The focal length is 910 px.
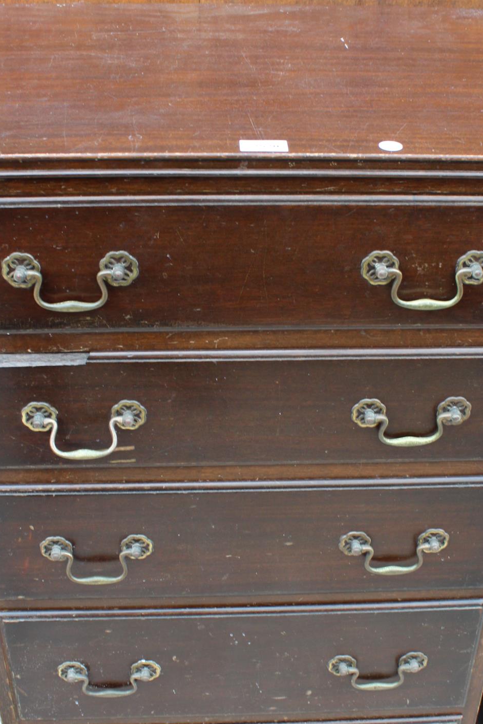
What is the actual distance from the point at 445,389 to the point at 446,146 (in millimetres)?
302

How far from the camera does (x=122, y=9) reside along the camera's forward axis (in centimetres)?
135

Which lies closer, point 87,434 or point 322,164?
point 322,164

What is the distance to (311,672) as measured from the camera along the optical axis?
4.43ft

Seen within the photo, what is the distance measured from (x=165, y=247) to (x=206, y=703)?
75 centimetres

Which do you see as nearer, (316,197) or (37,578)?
(316,197)

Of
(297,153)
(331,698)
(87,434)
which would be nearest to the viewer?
(297,153)

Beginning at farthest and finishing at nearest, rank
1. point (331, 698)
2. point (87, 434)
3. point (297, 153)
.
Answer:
1. point (331, 698)
2. point (87, 434)
3. point (297, 153)

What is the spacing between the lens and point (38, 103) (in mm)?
1042

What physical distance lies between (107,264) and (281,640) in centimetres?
64

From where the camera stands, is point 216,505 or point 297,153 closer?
point 297,153

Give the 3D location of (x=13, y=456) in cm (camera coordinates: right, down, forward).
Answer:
(-28, 12, 112)

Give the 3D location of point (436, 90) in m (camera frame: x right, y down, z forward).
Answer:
(0.24, -0.33, 1.11)

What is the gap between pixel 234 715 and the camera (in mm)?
1392

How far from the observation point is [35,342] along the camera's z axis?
1.05 metres

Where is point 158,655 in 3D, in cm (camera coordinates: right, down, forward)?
(-12, 43, 132)

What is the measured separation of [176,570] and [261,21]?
787mm

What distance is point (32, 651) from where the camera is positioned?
4.24 ft

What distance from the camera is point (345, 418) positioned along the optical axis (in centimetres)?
113

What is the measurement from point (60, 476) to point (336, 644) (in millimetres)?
491

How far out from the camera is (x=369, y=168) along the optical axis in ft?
3.14

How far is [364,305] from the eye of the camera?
3.45 ft

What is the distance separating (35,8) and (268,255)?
61 cm
